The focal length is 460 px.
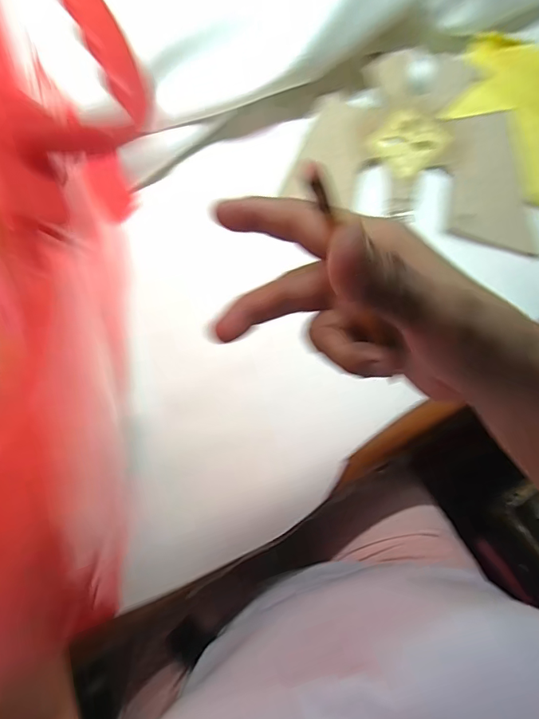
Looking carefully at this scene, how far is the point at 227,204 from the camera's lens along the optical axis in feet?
0.683

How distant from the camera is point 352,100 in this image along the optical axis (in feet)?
1.622

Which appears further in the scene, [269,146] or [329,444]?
[269,146]

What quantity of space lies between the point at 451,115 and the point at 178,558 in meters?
0.494

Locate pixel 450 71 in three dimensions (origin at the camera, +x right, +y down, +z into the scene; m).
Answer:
(0.192, -0.306, 0.488)

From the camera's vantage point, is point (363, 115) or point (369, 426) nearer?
point (369, 426)

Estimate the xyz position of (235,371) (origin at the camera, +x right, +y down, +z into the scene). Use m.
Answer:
(-0.030, 0.011, 0.413)

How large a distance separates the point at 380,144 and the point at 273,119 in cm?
11.5

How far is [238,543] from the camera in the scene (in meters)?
0.375

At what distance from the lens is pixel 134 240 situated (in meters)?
0.459

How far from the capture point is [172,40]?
0.423 m

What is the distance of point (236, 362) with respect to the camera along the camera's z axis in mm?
415

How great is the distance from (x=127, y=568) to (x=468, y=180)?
1.538 feet

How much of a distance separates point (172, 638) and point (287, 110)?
543 millimetres

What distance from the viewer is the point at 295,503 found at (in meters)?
0.385

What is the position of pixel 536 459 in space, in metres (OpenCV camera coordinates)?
(0.140, 0.053, 0.242)

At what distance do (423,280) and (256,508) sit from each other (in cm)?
28.1

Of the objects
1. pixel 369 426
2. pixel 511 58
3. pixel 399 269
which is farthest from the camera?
pixel 511 58

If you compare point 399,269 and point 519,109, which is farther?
point 519,109

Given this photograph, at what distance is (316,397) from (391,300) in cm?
25.5

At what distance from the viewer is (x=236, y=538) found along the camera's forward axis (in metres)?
0.375

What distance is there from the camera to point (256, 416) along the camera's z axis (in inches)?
15.93

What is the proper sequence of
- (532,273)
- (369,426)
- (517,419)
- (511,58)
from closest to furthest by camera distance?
(517,419), (369,426), (532,273), (511,58)
